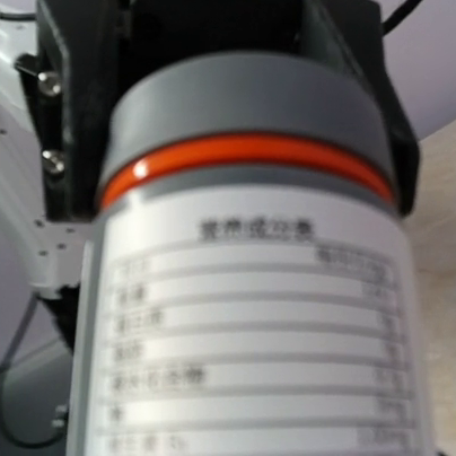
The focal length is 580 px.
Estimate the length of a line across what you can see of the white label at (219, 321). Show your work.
Actual size ≈ 4.2 cm
Opposite edges: (97, 321), (417, 321)
Size in the image = 417 - 97 = 320 px
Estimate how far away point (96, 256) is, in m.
0.08
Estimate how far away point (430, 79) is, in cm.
83.3
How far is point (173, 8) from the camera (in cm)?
15.7
